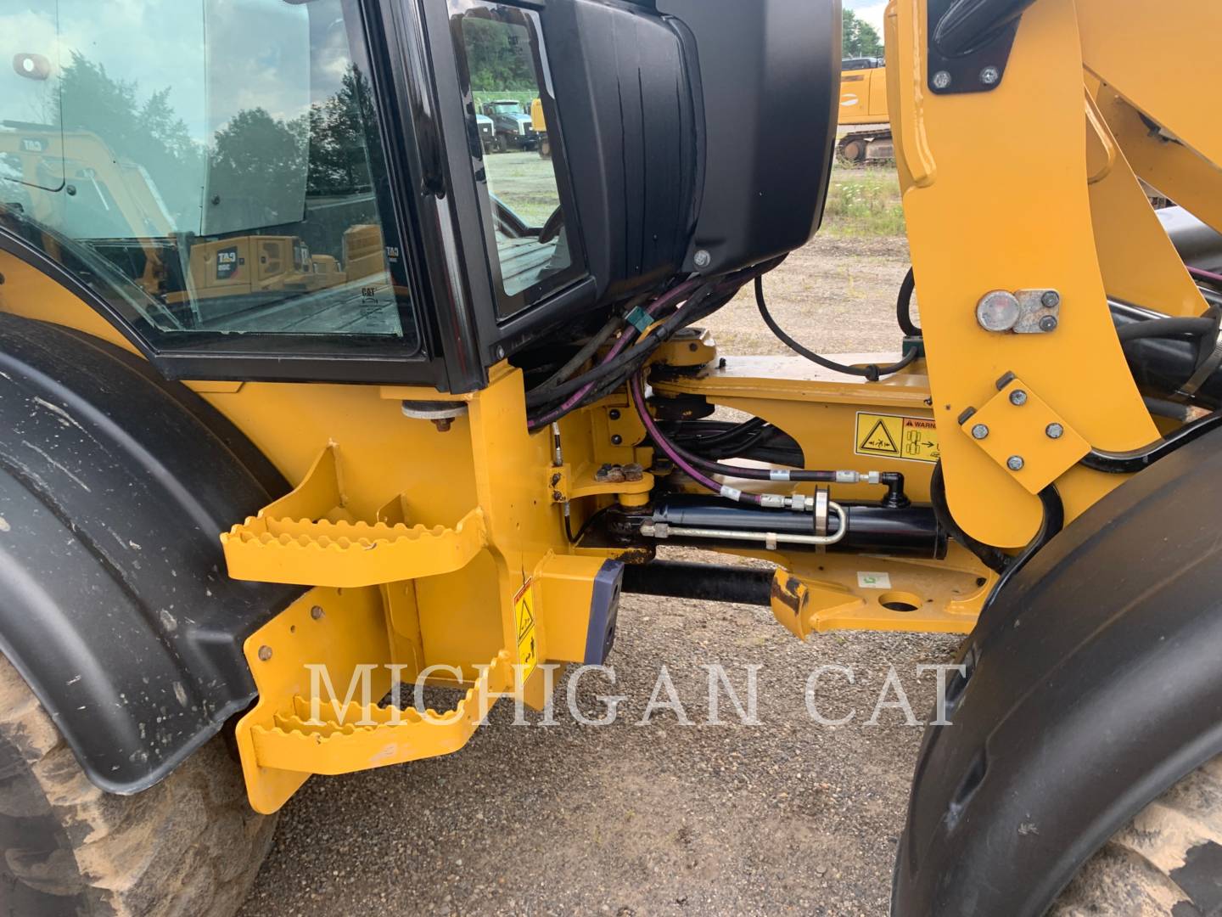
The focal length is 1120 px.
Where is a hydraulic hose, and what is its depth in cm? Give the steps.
Location: (818, 358)
Edge pixels: (755, 305), (897, 372)
Apparent span = √((897 - 755)² + (372 - 305)²) = 157 px
Real span ≈ 28.2 cm
Depth = focal length × real span / apparent span = 1120 × 28.2 / 157 = 201.2 cm
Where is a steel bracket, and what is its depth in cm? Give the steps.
Location: (1024, 434)
Edge pixels: (983, 405), (1068, 469)
Apparent span = √((1068 - 983)² + (469 - 405)²) = 106 px
Real span ≈ 14.3 cm
Depth = focal length × real span / apparent span = 1120 × 14.3 / 106 = 151.1 cm
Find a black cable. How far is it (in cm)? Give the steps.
Location: (636, 352)
Edge pixels: (532, 408), (737, 289)
Apparent span = √((737 - 532)² + (408 - 289)²) = 237 px
Real span ≈ 38.0 cm
Depth = focal length × real span / apparent span = 1120 × 38.0 / 237 = 179.6 cm
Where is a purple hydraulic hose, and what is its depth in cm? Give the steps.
Location: (617, 349)
Edge pixels: (536, 427), (700, 278)
Apparent span = √((700 - 536)² + (427 - 278)²) = 222 px
Real span ≈ 36.2 cm
Depth = focal length × real span / apparent span = 1120 × 36.2 / 222 = 182.6 cm
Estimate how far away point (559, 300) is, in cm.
157.7
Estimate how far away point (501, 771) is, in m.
2.14
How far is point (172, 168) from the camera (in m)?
1.47
